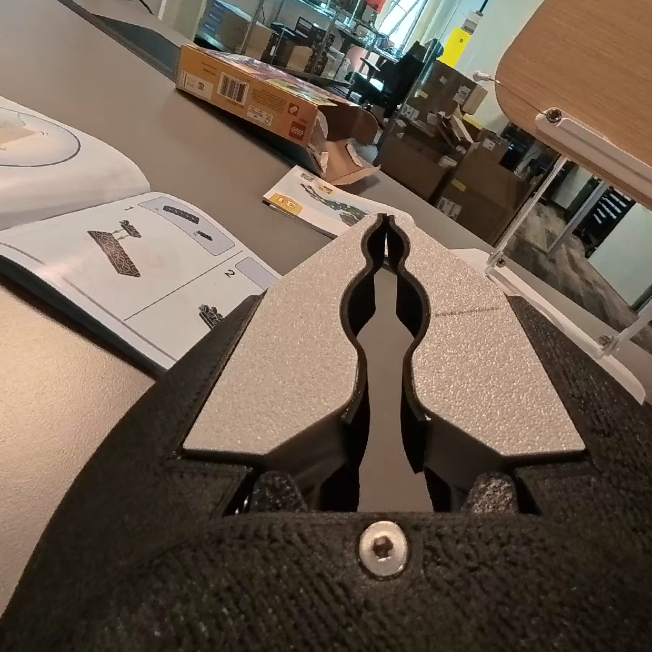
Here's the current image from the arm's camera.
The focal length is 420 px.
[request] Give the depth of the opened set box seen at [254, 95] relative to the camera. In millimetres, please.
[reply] It's about 405 millimetres away.
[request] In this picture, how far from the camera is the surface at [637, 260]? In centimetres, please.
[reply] Estimated at 357.8 centimetres.
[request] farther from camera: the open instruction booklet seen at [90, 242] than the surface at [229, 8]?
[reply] Nope.
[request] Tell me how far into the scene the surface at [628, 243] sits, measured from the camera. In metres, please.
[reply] Maybe 3.733 metres.
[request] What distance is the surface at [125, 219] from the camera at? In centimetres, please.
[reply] About 23.4 centimetres.
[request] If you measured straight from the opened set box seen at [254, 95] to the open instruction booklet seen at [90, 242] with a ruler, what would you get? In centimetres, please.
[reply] About 27.4 centimetres apart.
